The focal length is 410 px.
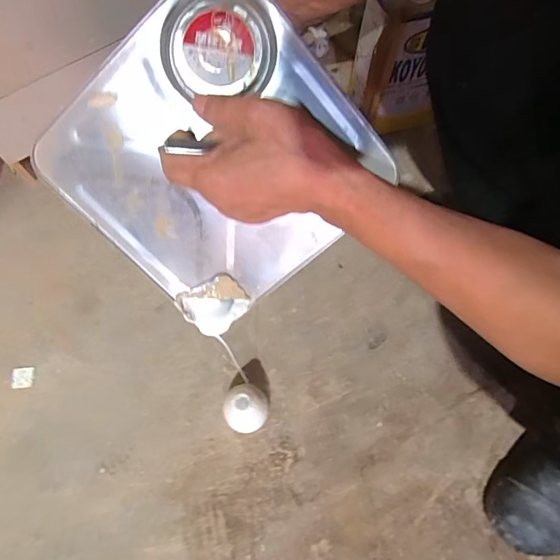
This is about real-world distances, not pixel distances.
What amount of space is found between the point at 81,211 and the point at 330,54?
0.78 metres

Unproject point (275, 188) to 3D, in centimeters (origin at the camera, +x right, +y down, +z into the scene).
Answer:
(-0.3, -6.3, 27.4)

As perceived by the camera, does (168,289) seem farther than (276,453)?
No

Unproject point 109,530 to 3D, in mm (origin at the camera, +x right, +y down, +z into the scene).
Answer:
(-228, 333, 553)

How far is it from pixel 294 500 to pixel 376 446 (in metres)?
0.14

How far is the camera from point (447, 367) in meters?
0.64

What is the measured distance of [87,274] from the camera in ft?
2.24

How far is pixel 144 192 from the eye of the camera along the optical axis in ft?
1.15

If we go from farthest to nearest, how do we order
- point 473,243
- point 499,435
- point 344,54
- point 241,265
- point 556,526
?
point 344,54 > point 499,435 > point 556,526 > point 241,265 > point 473,243

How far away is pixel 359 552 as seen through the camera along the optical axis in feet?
1.80

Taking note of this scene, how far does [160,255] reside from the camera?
37.5 cm

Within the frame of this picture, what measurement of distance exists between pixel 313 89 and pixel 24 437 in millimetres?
614

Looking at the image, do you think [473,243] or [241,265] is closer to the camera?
[473,243]

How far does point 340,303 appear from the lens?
67.9 cm

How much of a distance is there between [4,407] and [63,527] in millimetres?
195

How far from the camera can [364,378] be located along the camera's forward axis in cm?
63.3

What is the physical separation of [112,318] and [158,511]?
28.7cm

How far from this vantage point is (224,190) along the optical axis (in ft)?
0.92

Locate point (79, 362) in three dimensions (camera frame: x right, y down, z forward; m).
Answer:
(-0.317, 0.129, 0.635)

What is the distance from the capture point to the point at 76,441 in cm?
59.0

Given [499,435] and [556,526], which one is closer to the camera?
[556,526]

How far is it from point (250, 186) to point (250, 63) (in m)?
0.12

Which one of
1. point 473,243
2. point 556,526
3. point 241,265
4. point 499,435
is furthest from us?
point 499,435
